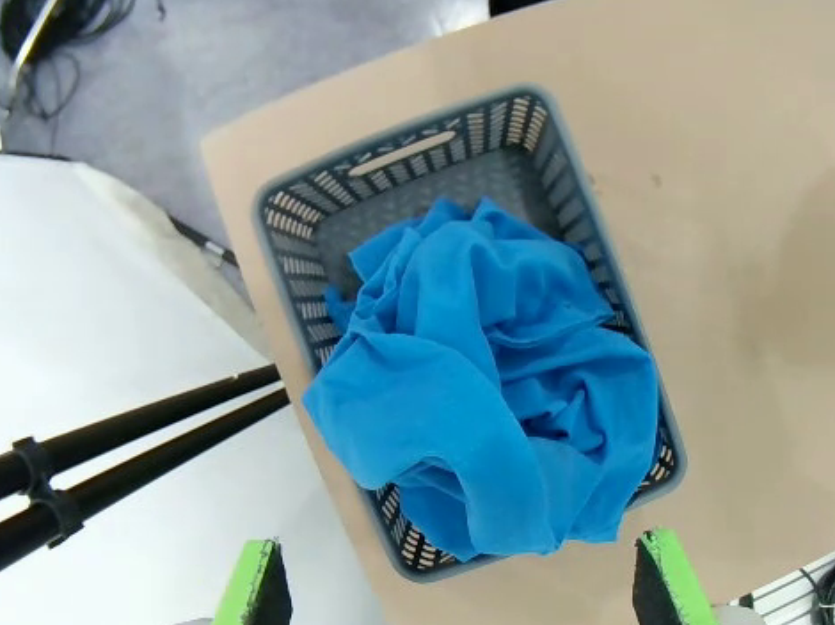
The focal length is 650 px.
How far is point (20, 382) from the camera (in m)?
0.66
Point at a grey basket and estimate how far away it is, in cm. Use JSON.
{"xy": [501, 148], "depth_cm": 52.5}
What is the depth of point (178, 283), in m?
1.30
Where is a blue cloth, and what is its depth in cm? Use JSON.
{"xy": [477, 387], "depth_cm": 31.1}
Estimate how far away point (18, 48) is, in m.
1.28
